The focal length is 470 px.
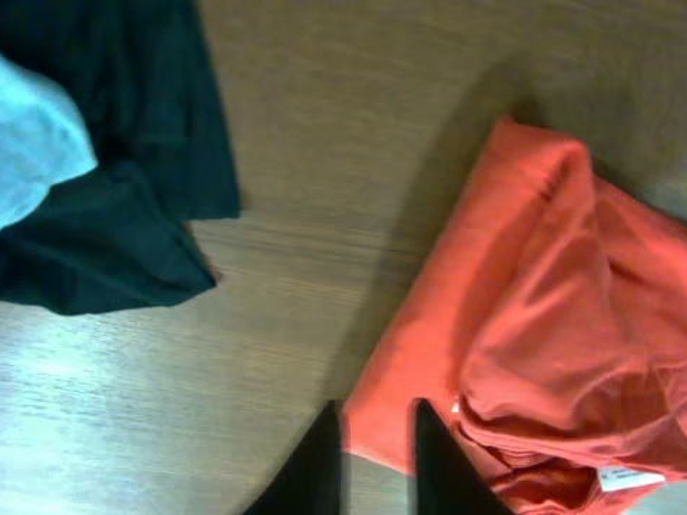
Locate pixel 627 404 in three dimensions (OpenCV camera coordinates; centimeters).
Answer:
(14.5, 7.5, 22.4)

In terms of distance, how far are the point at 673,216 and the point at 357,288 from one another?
0.191 metres

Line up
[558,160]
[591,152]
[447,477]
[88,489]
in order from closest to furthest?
[447,477]
[558,160]
[591,152]
[88,489]

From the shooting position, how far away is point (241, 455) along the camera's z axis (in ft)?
1.089

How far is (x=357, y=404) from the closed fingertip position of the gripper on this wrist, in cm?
19.8

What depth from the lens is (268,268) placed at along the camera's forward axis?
0.281m

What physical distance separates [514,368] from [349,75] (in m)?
0.173

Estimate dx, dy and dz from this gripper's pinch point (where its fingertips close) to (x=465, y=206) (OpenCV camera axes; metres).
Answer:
(0.057, -0.060, 0.142)

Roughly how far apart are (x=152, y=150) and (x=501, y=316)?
20.2 centimetres

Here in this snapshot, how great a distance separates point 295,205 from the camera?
0.268 m

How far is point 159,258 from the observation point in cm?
27.7

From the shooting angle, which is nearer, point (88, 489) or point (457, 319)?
point (457, 319)

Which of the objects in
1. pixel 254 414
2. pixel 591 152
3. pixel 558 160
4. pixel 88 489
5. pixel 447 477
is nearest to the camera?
pixel 447 477

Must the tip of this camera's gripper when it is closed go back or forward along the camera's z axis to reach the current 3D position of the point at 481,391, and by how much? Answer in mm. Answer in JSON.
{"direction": "forward", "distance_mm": 144}

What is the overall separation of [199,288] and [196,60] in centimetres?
12.6

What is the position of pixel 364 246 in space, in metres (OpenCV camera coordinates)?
(0.013, -0.006, 0.274)

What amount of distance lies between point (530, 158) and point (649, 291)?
0.103 meters

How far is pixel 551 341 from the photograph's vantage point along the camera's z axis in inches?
8.93

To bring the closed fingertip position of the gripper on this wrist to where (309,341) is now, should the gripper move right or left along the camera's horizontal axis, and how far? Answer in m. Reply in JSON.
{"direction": "left", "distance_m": 0.028}

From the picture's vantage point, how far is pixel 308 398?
1.026 ft

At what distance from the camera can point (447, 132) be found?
0.815ft

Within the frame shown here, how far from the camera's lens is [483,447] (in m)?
0.270

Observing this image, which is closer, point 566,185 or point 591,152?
point 566,185

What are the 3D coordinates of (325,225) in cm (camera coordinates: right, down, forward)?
(-1.0, -1.9, 27.1)

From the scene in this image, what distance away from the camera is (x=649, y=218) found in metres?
0.234

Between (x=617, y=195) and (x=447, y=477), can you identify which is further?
(x=617, y=195)

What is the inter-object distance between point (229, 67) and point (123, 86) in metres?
0.052
